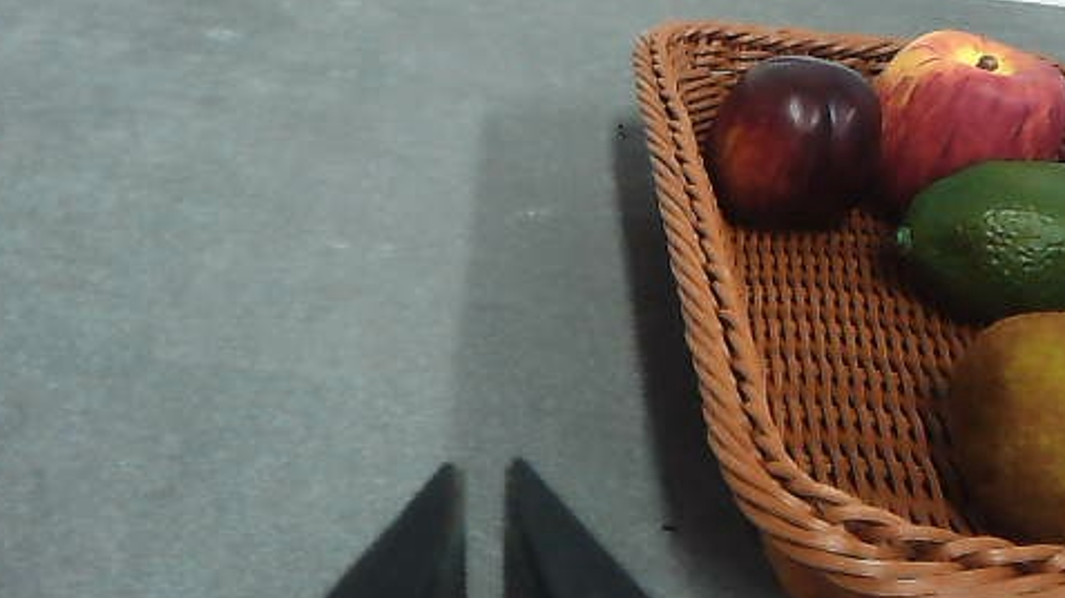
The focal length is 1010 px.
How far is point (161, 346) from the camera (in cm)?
31.4
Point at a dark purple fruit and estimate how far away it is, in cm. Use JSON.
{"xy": [795, 139], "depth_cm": 36.1}
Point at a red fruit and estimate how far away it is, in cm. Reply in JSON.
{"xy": [965, 103], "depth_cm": 36.2}
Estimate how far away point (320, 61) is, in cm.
51.3
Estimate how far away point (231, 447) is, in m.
0.281
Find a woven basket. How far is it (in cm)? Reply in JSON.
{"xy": [737, 360], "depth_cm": 23.7}
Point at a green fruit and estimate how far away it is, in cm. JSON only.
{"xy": [1028, 233], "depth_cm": 32.4}
